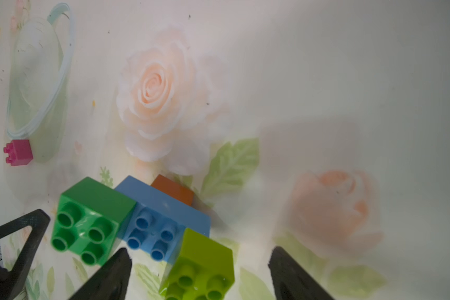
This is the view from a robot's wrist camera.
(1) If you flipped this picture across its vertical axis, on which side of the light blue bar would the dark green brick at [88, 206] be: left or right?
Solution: Right.
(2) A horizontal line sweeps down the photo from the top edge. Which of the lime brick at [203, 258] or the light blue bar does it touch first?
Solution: The light blue bar.
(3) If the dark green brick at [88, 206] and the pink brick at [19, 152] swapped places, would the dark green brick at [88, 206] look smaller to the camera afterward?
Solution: Yes.
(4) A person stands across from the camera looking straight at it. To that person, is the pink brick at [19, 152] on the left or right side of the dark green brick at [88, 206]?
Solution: Right.
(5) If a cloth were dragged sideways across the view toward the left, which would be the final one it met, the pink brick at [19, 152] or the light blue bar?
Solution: The pink brick.
